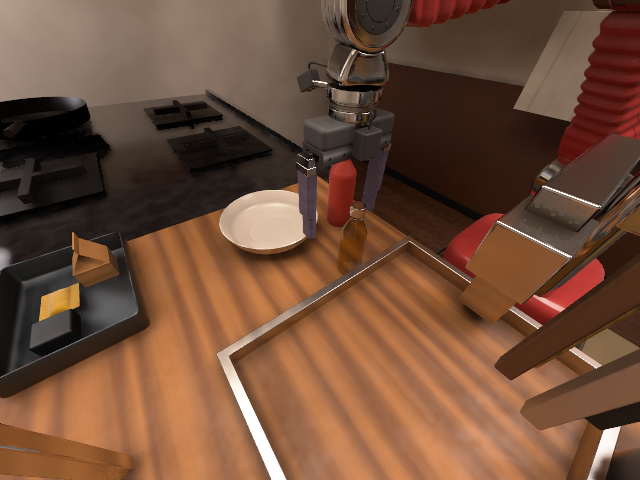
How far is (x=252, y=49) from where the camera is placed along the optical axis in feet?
7.241

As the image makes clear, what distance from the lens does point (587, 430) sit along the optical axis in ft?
1.020

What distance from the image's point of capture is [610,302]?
0.142 m

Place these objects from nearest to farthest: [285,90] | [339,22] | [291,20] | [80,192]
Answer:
[339,22] < [80,192] < [291,20] < [285,90]

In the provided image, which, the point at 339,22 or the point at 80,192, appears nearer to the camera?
the point at 339,22

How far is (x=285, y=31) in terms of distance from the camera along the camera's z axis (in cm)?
228.7

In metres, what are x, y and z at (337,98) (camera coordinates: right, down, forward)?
(0.021, -0.167, 0.284)

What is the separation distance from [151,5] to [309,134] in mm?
2374

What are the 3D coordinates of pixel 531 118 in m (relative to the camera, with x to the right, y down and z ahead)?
(1.405, -0.807, 1.597)

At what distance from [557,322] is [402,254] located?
37.5 cm

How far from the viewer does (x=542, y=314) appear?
1.815ft

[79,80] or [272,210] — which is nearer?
[272,210]

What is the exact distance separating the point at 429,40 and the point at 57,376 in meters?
2.679

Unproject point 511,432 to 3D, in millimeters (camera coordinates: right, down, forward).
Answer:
(248, 249, 312)

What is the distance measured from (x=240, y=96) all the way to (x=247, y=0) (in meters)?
0.708

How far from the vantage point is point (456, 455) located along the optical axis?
0.293m

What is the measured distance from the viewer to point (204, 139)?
939 millimetres

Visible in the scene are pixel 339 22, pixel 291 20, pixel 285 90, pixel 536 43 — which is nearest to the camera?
pixel 339 22

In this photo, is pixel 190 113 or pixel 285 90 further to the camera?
pixel 285 90

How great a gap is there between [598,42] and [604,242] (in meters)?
0.331

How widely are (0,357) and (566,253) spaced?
2.146 feet

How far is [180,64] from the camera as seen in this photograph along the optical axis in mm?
1964

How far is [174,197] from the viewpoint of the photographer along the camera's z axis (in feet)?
2.348
